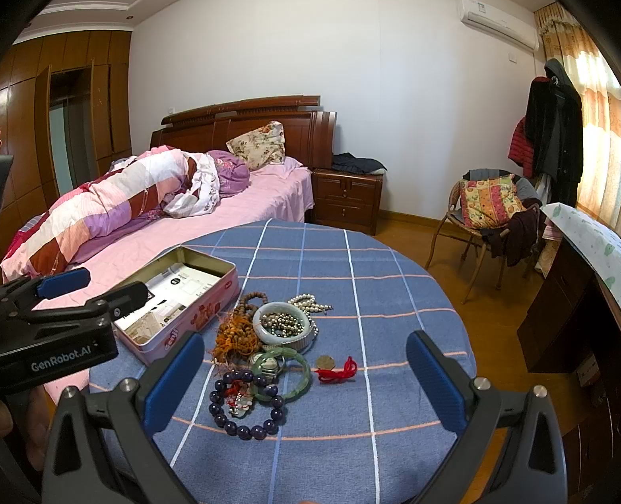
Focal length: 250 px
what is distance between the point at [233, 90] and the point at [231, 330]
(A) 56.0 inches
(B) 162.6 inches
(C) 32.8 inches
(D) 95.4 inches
D
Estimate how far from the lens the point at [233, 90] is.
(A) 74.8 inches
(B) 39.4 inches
A
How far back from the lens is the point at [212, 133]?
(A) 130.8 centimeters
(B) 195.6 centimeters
B
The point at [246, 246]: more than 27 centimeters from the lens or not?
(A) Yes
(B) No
A
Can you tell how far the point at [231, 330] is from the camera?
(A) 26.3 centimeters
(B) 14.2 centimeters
A
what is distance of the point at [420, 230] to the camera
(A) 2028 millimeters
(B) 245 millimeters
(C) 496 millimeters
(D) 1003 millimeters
A
